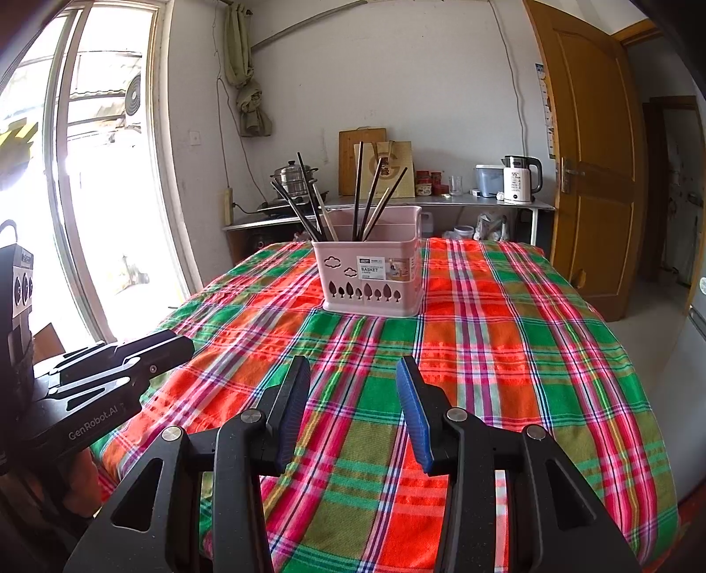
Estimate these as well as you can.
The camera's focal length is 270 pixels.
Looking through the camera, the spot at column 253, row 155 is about 1.67 m away.
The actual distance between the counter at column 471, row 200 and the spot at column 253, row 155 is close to 1.48 m.
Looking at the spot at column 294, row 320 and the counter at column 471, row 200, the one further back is the counter at column 471, row 200.
